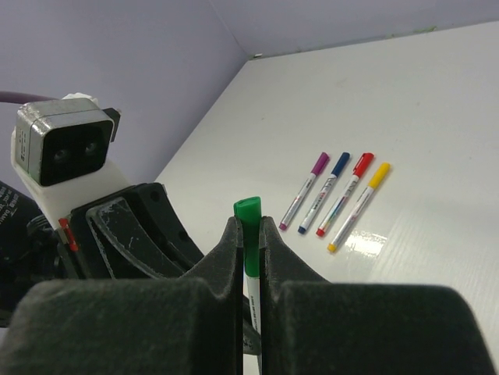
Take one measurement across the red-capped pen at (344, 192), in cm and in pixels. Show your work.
Actual size ≈ 13.9 cm
Endpoints: (318, 234), (369, 153)
Size in the image = √((369 - 318)² + (234 - 153)²) = 96 px
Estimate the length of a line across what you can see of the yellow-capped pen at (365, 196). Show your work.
Actual size ≈ 14.2 cm
Endpoints: (330, 251), (387, 163)
Size in the image = √((387 - 330)² + (251 - 163)²) = 105 px
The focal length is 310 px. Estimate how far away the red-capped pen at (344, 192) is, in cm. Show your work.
Depth = focal length × actual size / size in the image = 310 × 13.9 / 96 = 44.9 cm
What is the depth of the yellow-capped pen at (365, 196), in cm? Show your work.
Depth = focal length × actual size / size in the image = 310 × 14.2 / 105 = 41.9 cm
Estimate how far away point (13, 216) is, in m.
0.200
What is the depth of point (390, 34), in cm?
61.0
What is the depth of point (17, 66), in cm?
57.5
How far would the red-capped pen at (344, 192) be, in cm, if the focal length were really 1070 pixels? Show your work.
Depth = focal length × actual size / size in the image = 1070 × 13.9 / 96 = 154.9 cm
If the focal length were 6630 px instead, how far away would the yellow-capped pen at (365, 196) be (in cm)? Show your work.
Depth = focal length × actual size / size in the image = 6630 × 14.2 / 105 = 896.6 cm
